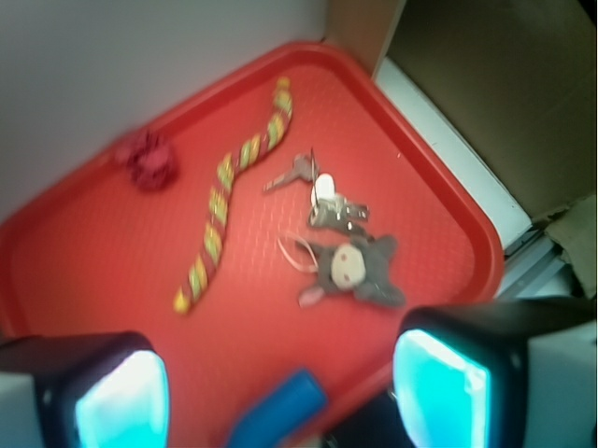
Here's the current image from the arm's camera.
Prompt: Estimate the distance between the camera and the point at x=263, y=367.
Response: Roughly 9.9 in from the viewpoint.

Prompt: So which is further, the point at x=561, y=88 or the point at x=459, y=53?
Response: I think the point at x=459, y=53.

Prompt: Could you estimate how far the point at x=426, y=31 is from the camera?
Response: 10.2 in from the camera.

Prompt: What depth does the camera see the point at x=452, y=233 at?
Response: 10.6 in or so.

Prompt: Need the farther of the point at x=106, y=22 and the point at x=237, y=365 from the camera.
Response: The point at x=237, y=365, I'd say.

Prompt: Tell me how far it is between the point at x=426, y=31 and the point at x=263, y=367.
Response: Looks like 12.7 in.

